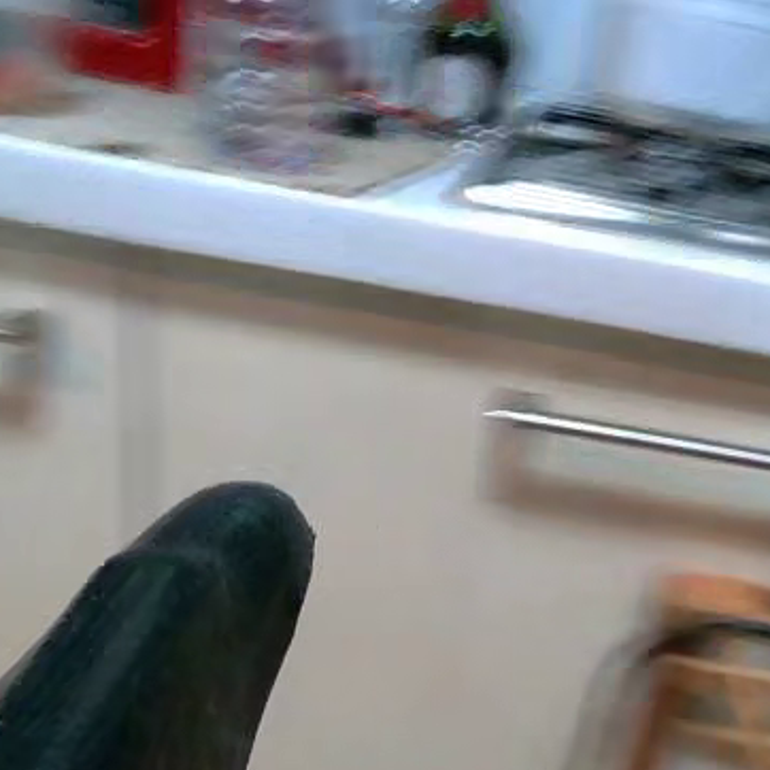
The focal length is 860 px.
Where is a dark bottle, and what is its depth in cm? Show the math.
Position in the image: (466, 47)
Edge pixels: (424, 40), (509, 40)
Apparent size = 509 - 424 = 85 px
True size ≈ 8.1 cm
Depth = focal length × true size / apparent size = 860 × 8.1 / 85 = 82.0 cm
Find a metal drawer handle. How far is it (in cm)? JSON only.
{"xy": [524, 411], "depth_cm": 43.9}
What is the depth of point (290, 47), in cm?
40.9
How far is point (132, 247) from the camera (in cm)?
42.8
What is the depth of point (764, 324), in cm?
41.3
